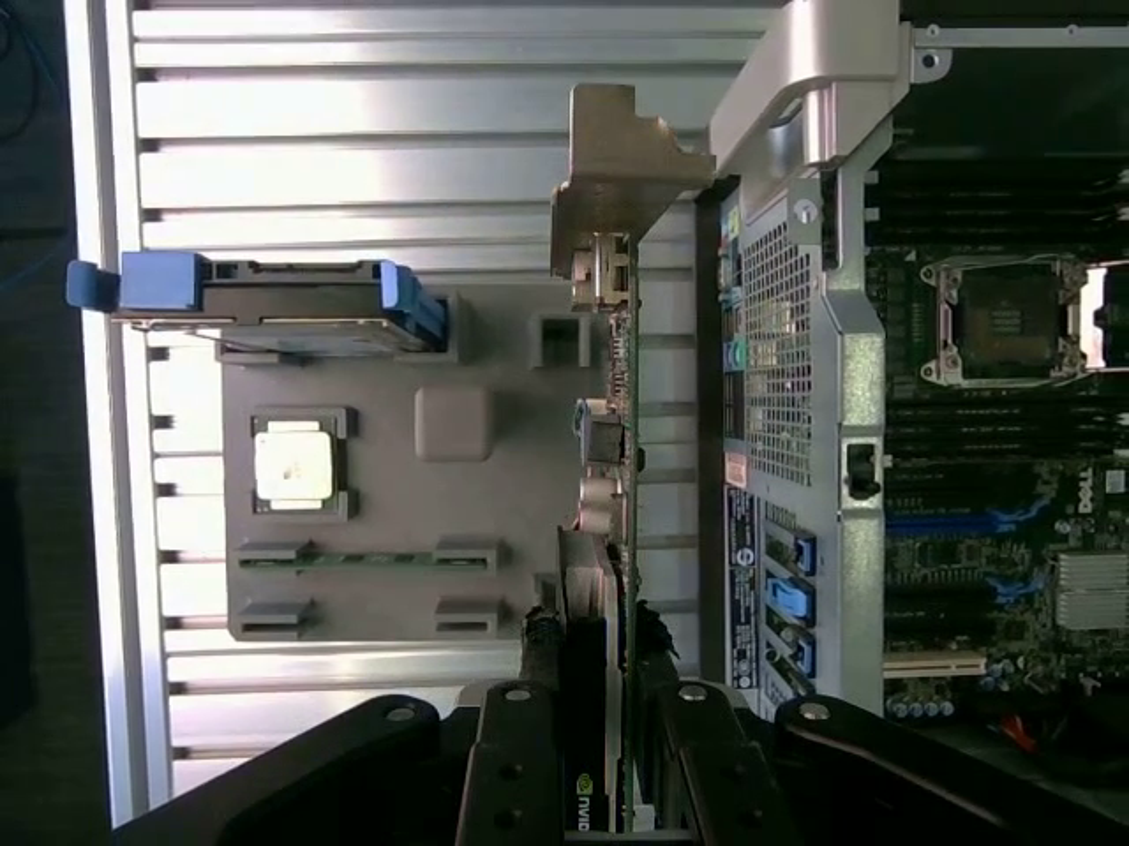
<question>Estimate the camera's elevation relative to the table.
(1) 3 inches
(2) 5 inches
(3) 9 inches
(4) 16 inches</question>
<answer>4</answer>
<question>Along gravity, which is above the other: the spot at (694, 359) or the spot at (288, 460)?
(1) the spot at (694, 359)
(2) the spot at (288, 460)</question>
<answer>2</answer>
